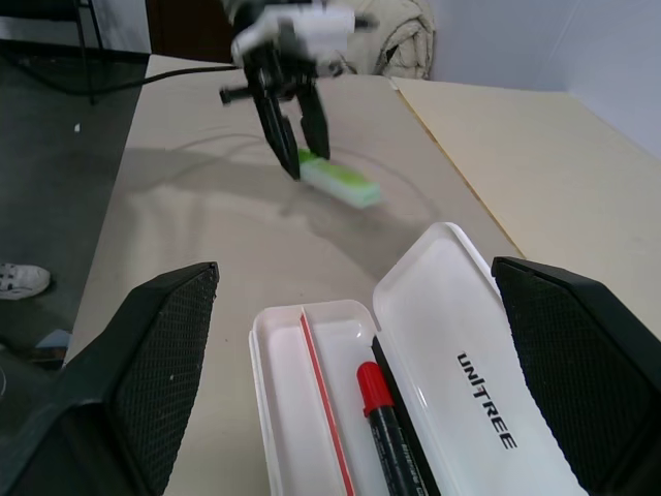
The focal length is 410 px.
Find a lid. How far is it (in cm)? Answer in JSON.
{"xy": [488, 441], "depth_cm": 20.5}
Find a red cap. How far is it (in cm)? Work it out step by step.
Location: (375, 392)
Endpoints: (362, 364), (378, 408)
Span in the image = √((378 - 362)² + (408 - 364)²) = 47 px
Physical span ≈ 2.9 cm
Distance from the camera = focal length × physical span / span in the image = 410 × 2.9 / 47 = 25.3 cm
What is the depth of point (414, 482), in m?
0.216
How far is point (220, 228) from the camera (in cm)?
35.9
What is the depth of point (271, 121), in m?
0.316
